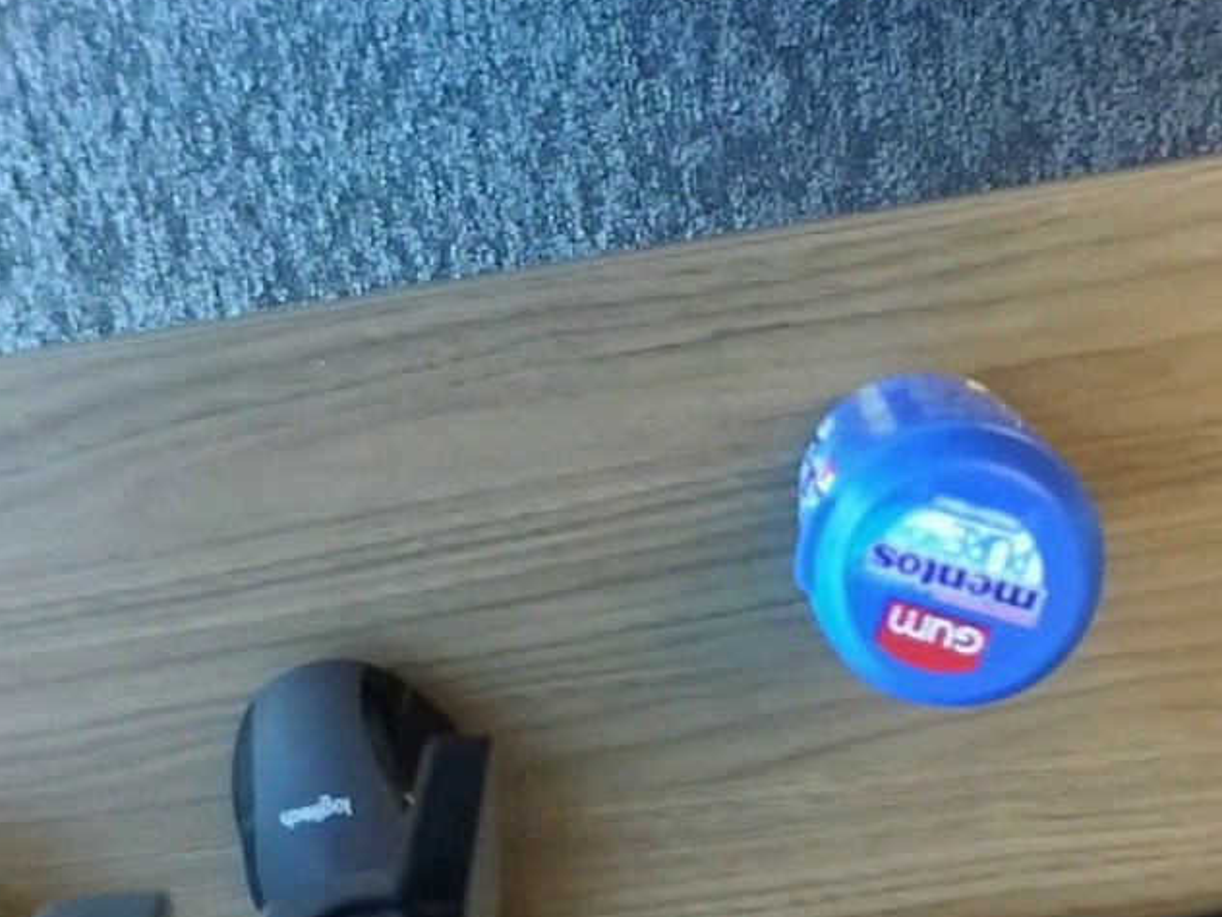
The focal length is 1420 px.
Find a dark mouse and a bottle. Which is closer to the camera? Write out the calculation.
Dark mouse: at (337, 726), depth ≈ 37.0 cm
Bottle: at (948, 517), depth ≈ 26.0 cm
Comparison: 26.0 < 37.0
Answer: bottle
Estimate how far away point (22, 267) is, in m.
1.132
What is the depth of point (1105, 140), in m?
1.004
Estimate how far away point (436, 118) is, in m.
1.060
